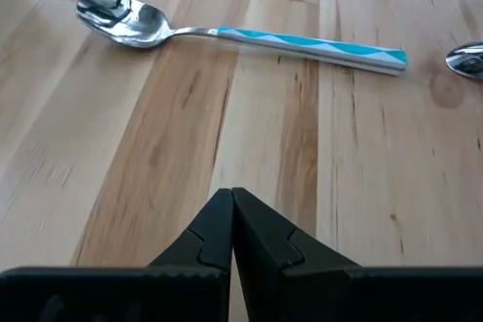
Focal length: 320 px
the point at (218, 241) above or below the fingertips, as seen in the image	below
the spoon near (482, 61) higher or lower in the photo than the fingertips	higher
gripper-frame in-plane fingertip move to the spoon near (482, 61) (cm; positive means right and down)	[+13, -4]
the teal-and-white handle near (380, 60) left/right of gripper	right
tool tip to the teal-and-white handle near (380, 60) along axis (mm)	72
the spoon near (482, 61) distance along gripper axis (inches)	3
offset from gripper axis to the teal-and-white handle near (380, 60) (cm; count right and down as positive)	[+8, -4]
